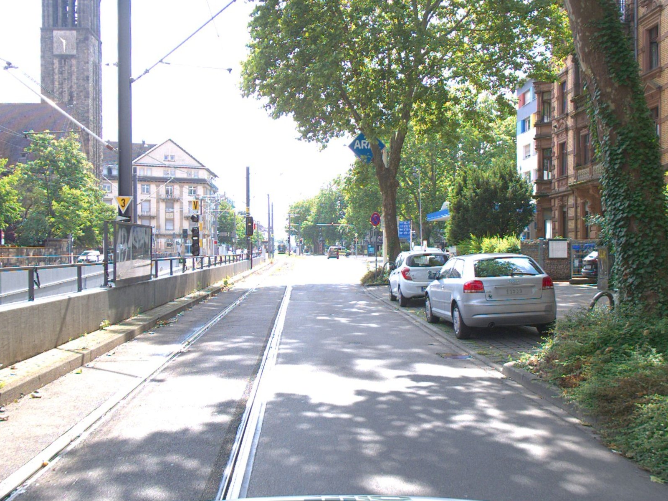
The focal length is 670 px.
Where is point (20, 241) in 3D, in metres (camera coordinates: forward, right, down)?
(66.41, -31.14, -0.81)

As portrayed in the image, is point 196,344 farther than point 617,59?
Yes

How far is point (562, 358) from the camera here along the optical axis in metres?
7.49

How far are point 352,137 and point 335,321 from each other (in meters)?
25.8

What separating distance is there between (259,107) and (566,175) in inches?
752

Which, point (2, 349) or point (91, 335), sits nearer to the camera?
point (2, 349)

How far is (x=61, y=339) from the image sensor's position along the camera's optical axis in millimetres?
9616

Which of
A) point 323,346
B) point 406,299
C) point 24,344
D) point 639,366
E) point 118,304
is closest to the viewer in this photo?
point 639,366

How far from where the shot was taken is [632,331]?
722cm

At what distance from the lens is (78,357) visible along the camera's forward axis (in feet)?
28.8

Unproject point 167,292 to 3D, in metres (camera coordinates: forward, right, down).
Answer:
(17.47, -4.33, 1.04)

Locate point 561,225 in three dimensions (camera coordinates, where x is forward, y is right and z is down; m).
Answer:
(41.37, 13.88, -1.44)

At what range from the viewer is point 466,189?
41630mm

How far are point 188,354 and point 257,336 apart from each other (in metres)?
2.12

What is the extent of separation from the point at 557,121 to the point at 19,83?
34.9 metres

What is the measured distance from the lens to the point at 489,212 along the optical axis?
3958 cm

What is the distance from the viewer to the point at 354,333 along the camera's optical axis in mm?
12549

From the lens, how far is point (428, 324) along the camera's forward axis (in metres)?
14.2

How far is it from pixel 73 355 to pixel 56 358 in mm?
303

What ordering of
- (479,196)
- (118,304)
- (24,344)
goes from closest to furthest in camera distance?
(24,344) → (118,304) → (479,196)

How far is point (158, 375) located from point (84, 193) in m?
68.7

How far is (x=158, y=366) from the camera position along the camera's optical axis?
29.2 feet
